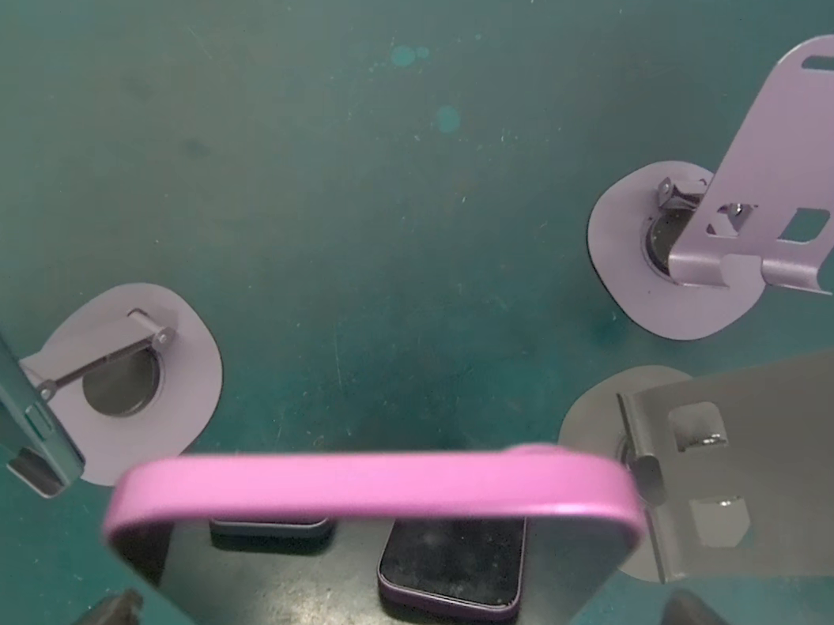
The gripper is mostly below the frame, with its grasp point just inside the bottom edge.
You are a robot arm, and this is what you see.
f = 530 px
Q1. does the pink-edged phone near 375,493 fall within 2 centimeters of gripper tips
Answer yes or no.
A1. No.

